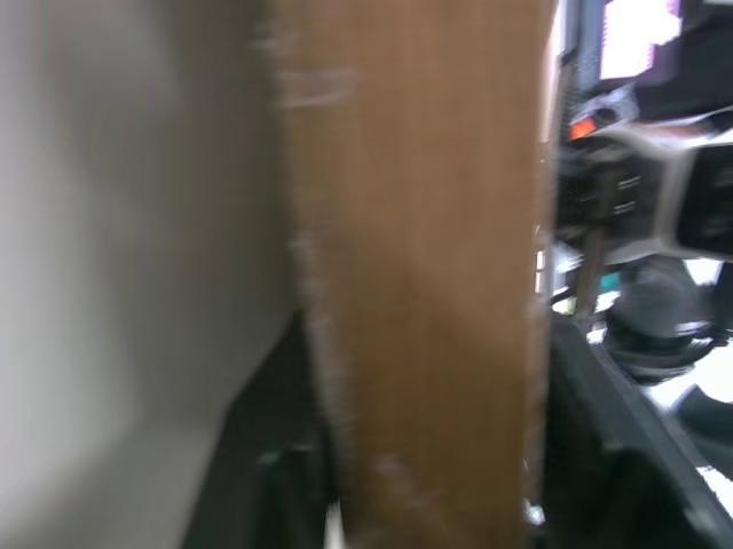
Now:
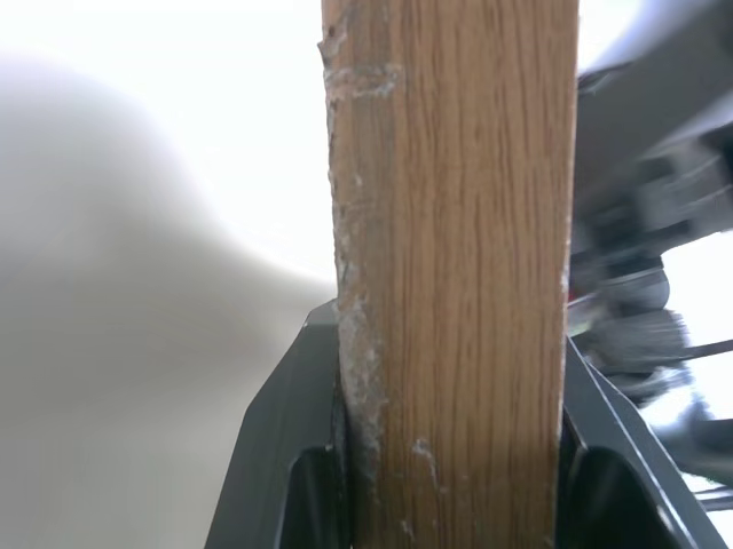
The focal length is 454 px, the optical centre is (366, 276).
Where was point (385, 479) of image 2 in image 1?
moved
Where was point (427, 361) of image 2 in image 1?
moved
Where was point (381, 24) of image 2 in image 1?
moved
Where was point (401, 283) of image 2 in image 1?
moved
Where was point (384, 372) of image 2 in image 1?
moved
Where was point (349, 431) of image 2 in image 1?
on the gripper
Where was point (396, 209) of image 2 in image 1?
moved
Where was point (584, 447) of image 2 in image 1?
on the gripper
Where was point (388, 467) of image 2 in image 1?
moved
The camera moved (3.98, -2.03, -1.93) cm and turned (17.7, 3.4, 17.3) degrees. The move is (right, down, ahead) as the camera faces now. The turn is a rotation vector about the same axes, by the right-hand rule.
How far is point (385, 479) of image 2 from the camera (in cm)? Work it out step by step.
In image 1: it moved, so can't triangulate
Estimated depth ≈ 6.1 cm
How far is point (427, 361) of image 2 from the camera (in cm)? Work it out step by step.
In image 1: it moved, so can't triangulate
Estimated depth ≈ 5.9 cm
